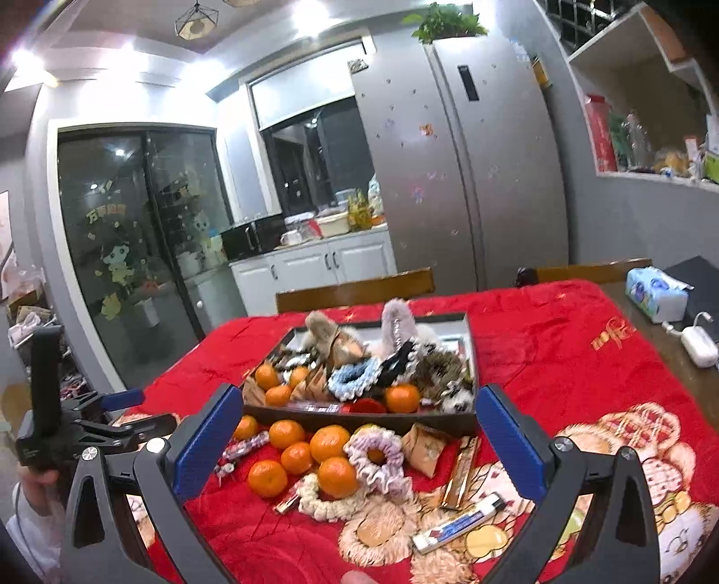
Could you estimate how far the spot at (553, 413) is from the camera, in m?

That's 0.227 metres.

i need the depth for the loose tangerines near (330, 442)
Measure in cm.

Close to 23.9 centimetres.

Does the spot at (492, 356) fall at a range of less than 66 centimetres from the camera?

Yes.

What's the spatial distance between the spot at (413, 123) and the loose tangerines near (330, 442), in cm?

Close to 125.2 centimetres.

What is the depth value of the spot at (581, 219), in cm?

Its depth is about 92.3 centimetres.

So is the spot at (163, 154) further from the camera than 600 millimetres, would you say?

Yes.

